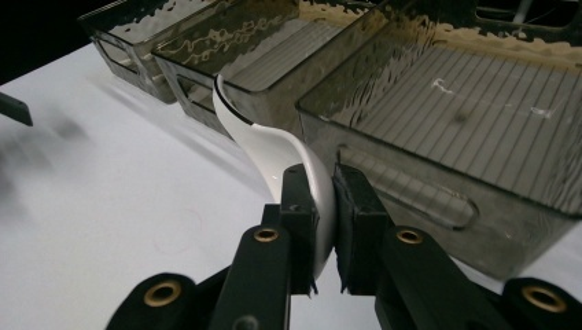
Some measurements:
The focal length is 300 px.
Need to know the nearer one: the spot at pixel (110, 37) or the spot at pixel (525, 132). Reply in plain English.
Of the spot at pixel (110, 37) and the spot at pixel (525, 132), the lower depth value goes to the spot at pixel (525, 132).
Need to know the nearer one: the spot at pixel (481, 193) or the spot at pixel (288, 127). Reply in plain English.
Of the spot at pixel (481, 193) and the spot at pixel (288, 127), the lower depth value goes to the spot at pixel (481, 193).
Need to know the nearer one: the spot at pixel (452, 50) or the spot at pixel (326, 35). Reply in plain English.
Of the spot at pixel (452, 50) and the spot at pixel (326, 35), the lower depth value goes to the spot at pixel (452, 50).
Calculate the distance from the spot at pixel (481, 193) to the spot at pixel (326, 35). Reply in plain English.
The vector from the spot at pixel (481, 193) to the spot at pixel (326, 35) has a length of 33.1 cm.
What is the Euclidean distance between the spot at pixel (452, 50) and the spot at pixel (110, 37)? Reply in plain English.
From the spot at pixel (452, 50) to the spot at pixel (110, 37) it is 38.3 cm.
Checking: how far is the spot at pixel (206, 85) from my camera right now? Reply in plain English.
Seen from the camera, the spot at pixel (206, 85) lies at a depth of 24.6 cm.
